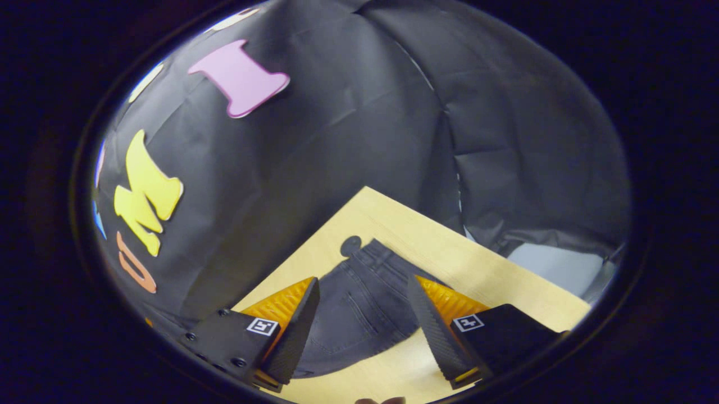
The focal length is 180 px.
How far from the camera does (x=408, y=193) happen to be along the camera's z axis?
23.88 inches

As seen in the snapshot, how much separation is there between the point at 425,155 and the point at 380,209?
30.9 cm

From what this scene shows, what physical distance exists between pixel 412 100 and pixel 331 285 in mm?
602

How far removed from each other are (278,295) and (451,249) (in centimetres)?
23.7

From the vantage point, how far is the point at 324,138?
44.6 cm

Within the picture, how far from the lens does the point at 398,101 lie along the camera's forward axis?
1.491 ft

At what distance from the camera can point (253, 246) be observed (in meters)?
0.446

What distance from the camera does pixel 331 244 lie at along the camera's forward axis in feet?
1.358

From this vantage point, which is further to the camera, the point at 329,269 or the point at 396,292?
the point at 329,269

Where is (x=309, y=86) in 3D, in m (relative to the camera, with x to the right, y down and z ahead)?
(-0.134, -0.355, 0.357)

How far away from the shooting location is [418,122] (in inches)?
19.81

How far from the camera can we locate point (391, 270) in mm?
238

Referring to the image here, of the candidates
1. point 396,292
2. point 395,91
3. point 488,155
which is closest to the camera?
point 396,292

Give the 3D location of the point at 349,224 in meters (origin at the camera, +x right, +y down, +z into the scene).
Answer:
(-0.028, 0.050, 0.441)

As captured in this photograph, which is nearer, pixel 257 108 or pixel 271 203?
pixel 257 108

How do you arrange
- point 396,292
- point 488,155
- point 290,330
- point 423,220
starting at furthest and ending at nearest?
point 488,155, point 423,220, point 396,292, point 290,330

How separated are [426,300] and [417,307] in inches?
0.60

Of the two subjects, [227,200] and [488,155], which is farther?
[488,155]

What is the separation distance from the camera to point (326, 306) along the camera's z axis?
10.06 inches

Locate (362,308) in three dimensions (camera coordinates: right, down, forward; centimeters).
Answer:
(0.2, 16.6, 22.0)

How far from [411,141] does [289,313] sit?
1.906 feet

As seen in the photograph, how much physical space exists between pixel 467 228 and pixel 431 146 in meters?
0.570

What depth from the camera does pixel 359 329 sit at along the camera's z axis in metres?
0.199
